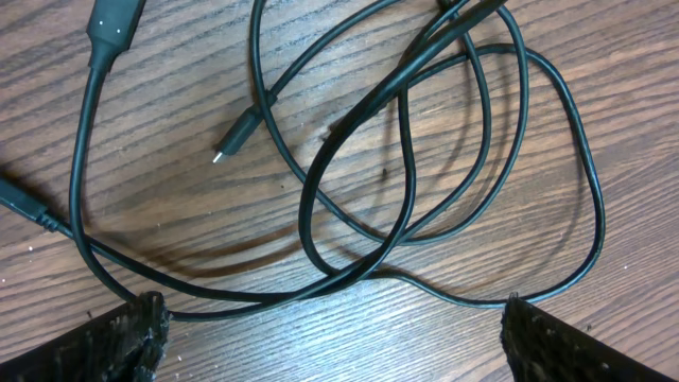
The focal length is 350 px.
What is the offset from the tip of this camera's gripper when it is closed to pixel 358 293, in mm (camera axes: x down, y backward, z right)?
(24, -100, 11)

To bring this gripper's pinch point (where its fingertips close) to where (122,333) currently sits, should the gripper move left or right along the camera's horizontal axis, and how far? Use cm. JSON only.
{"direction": "left", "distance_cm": 4.7}

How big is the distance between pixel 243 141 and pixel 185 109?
0.029m

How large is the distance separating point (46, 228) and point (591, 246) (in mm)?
303

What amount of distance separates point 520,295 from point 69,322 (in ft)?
0.830

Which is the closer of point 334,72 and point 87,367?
point 87,367

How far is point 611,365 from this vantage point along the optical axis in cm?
6.1

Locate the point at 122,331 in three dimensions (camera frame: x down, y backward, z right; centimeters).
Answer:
(3.1, -7.6, -4.8)

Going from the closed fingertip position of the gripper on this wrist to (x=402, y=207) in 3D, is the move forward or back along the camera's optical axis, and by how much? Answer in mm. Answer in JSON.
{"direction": "forward", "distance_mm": 81}

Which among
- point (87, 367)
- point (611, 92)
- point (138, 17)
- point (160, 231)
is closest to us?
point (87, 367)

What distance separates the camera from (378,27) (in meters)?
0.164

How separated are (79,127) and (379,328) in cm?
18.2

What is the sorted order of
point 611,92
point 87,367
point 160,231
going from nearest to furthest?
point 87,367 < point 160,231 < point 611,92

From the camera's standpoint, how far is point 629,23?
0.191 metres

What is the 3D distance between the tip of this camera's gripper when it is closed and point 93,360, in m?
0.055

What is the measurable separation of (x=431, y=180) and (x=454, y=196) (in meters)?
0.015

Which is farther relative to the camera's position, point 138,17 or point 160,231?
point 160,231

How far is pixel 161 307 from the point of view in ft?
0.304

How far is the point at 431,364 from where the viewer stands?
21.8 cm

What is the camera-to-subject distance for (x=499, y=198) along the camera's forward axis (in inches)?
7.86

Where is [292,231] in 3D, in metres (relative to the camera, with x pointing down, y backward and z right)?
(0.021, -0.179, -0.025)

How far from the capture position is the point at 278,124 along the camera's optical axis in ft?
0.540

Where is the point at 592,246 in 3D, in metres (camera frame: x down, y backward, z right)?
(0.036, -0.222, 0.164)

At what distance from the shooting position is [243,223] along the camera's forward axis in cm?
17.2

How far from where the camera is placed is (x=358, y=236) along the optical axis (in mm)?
187

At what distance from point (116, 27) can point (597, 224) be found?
276mm
